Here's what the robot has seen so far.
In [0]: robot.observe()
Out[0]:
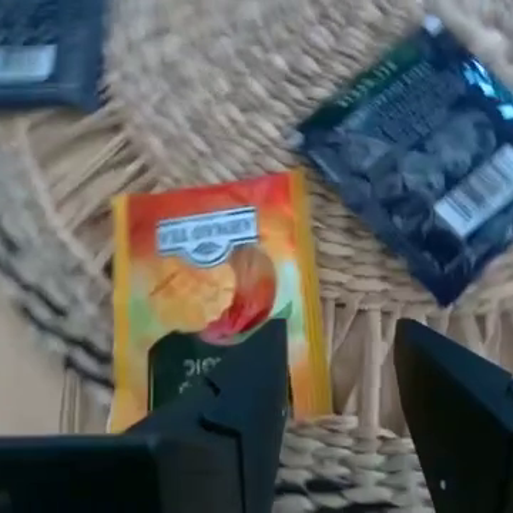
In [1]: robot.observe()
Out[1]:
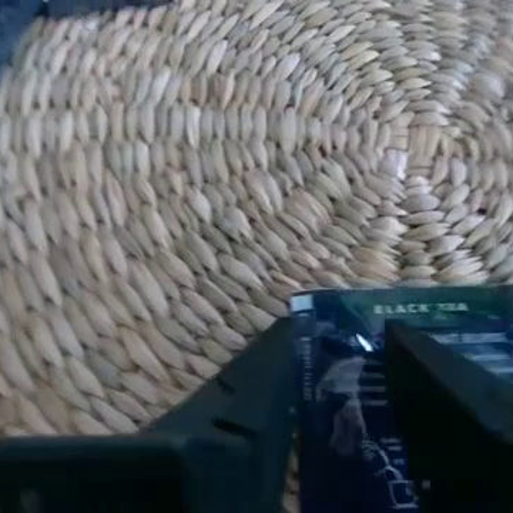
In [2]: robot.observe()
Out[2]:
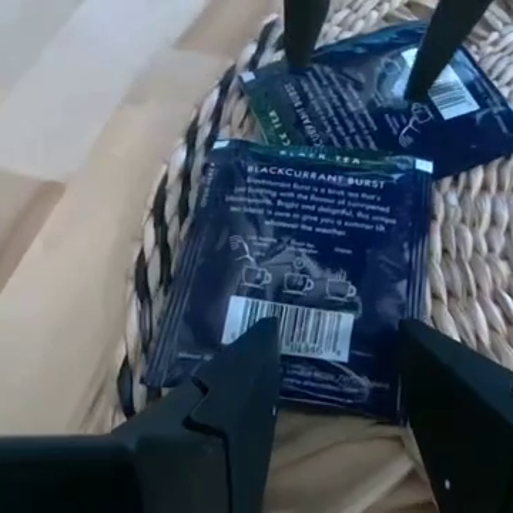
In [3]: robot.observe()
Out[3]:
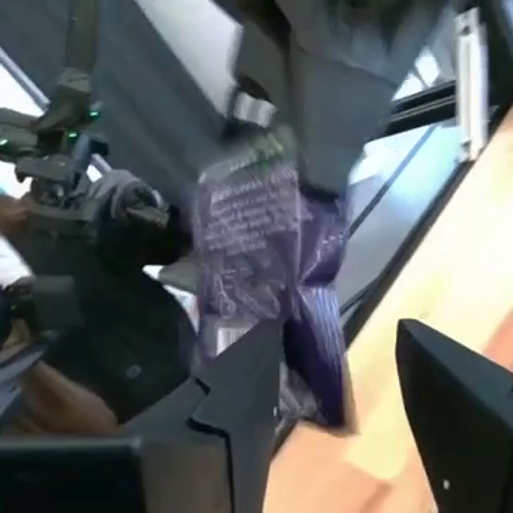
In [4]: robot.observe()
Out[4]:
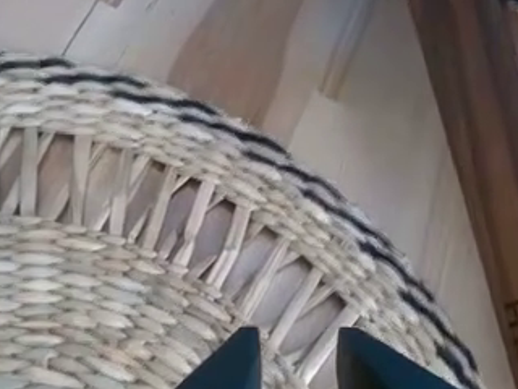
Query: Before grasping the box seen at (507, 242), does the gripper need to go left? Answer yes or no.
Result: No
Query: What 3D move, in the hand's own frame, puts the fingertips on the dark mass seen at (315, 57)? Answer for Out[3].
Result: Left: 7 mm, up: 62 mm and forward: 37 mm
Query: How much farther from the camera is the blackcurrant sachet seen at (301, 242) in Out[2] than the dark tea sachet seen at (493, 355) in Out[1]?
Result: 23 mm
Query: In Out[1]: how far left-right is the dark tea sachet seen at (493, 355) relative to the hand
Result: Right: 29 mm
